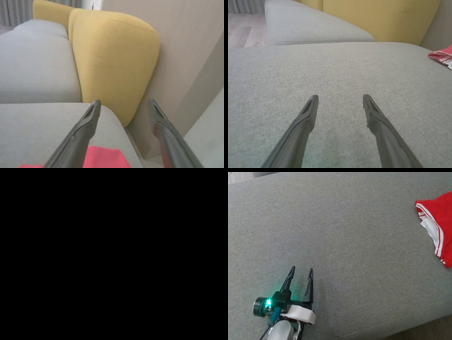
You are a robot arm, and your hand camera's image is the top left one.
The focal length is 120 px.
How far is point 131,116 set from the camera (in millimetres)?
662

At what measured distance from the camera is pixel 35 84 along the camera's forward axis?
499mm

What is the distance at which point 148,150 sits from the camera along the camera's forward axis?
22.44 inches

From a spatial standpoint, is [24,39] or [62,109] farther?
[24,39]

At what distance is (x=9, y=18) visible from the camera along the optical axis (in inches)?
108.77

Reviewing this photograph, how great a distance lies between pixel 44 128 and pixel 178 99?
1.498 ft

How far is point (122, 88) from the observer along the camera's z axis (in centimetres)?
52.8

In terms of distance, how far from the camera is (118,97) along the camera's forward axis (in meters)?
0.544

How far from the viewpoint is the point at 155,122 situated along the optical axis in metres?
0.078

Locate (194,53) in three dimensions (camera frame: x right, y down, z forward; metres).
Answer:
(0.283, -0.106, 0.383)

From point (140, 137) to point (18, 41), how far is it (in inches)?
40.69

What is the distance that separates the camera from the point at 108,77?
0.482m

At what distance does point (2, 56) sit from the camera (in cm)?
60.9

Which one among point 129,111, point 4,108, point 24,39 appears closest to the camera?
point 4,108

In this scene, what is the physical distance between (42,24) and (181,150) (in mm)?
2088

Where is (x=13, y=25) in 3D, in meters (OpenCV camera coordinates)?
(-2.230, -1.330, 2.843)

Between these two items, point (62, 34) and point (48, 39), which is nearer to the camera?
point (48, 39)

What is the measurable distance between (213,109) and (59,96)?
711 mm

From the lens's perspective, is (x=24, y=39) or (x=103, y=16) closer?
(x=103, y=16)

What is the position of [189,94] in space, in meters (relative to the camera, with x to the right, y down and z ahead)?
(0.294, 0.040, 0.415)

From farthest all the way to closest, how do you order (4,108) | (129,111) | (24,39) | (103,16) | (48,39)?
(48,39)
(24,39)
(129,111)
(103,16)
(4,108)

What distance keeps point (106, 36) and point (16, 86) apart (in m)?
0.391

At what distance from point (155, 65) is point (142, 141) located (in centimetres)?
42.1
